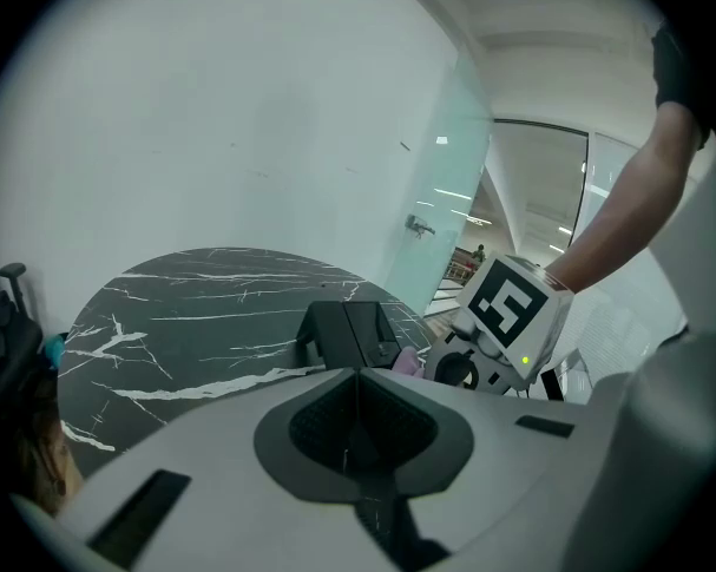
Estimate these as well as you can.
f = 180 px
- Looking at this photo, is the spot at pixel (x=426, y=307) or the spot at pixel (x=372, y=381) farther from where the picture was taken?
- the spot at pixel (x=426, y=307)
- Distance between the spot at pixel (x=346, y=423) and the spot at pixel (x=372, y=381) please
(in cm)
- 3.3 cm
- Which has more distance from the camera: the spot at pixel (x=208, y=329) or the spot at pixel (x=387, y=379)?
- the spot at pixel (x=208, y=329)
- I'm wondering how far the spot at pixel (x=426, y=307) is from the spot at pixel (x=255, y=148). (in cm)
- 174.0 cm
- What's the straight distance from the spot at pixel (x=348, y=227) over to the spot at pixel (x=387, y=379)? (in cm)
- 84.1 cm
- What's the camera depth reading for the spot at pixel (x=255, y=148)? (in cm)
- 48.1 cm
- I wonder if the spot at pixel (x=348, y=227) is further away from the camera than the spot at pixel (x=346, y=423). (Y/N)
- Y
